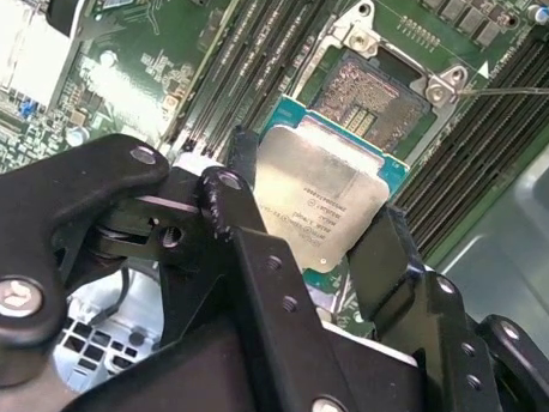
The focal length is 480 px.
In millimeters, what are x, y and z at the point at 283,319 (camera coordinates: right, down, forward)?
(1, 18, 73)

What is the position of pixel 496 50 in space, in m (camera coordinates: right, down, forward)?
(0.108, -0.075, 0.228)

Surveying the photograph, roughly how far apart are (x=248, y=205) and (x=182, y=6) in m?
0.156

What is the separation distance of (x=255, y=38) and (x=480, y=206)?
0.501 ft

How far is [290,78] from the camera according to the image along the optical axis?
237mm

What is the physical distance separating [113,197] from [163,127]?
0.167 meters

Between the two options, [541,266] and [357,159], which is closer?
[357,159]

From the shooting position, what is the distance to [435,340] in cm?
9.3

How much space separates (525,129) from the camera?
24.3 cm

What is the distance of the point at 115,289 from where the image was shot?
0.314 meters

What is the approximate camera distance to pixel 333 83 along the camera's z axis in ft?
0.772

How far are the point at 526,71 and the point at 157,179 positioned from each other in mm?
205

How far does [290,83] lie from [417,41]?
0.064 meters

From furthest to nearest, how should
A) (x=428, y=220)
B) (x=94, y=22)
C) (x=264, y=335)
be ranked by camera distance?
(x=428, y=220), (x=94, y=22), (x=264, y=335)

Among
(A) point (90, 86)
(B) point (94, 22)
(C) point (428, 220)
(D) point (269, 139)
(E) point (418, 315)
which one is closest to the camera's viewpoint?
(E) point (418, 315)

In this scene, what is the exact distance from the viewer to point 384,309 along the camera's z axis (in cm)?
12.5

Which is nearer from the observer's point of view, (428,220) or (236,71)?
(236,71)

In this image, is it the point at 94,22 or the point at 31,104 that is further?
the point at 31,104

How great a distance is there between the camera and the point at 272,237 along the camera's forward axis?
0.304 feet

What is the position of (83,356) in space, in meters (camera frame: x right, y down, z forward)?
(-0.123, 0.097, 0.303)

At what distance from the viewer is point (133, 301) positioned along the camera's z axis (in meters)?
0.319

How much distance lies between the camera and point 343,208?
146 mm

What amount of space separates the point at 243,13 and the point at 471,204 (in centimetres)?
15.7
